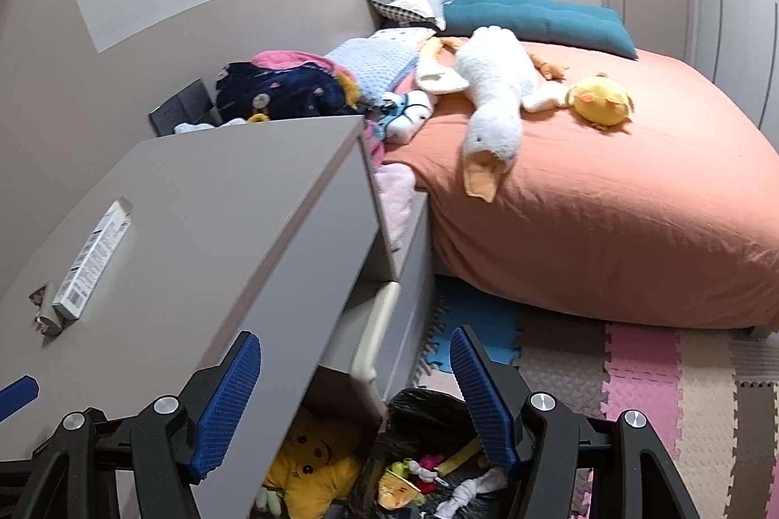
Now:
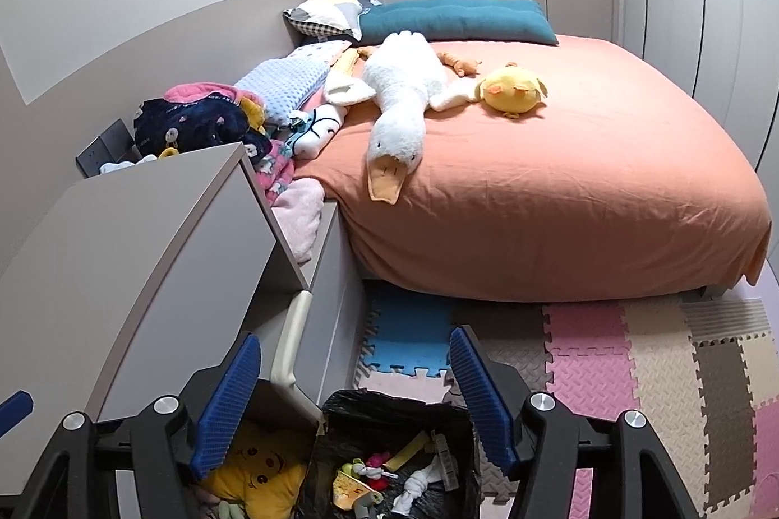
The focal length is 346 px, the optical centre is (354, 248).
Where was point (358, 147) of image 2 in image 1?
[450, 138]
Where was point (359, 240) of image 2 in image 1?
[443, 234]
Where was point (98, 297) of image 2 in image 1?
[189, 272]
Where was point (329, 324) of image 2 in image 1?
[406, 318]
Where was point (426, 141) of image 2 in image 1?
[522, 141]
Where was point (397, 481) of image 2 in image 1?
[445, 486]
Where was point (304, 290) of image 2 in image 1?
[394, 280]
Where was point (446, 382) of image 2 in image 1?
hidden
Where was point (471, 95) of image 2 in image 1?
[561, 100]
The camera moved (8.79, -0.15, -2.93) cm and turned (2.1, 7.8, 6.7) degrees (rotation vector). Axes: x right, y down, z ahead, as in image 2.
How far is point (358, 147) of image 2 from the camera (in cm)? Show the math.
Match in image 1: (450, 138)
Lens distortion: too large to triangulate
Depth by eye ≈ 87.8 cm
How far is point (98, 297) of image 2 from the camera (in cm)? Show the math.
Match in image 1: (189, 272)
Lens distortion: too large to triangulate
Depth by eye ≈ 27.7 cm
